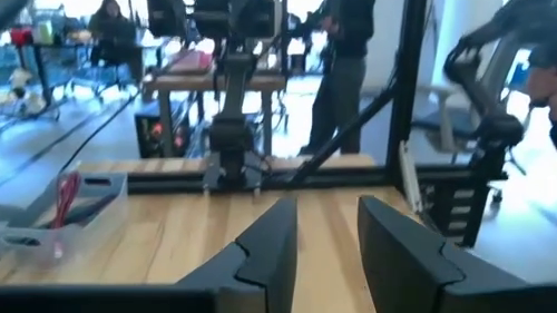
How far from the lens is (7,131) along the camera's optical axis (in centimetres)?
358.4

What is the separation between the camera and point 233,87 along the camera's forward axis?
2.334 feet

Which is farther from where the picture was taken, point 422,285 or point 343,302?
point 343,302

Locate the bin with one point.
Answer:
[55, 221]

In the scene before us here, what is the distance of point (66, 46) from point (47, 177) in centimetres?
156.5

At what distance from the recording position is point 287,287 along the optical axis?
0.08 metres

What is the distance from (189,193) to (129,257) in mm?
217

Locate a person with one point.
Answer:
[344, 48]

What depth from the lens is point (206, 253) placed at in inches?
23.59

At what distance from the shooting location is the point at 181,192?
0.79m

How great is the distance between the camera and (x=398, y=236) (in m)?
0.08

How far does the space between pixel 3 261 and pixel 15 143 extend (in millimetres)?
3354

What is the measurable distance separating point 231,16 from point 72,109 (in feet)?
13.30

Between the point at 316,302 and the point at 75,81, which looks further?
the point at 75,81

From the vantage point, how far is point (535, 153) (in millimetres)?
3103

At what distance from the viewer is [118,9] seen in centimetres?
356.0

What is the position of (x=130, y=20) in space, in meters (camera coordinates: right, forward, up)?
(-1.449, 3.596, 1.339)

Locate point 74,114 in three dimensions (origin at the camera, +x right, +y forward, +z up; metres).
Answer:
(-2.154, 3.899, 0.448)

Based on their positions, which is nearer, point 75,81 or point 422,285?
point 422,285
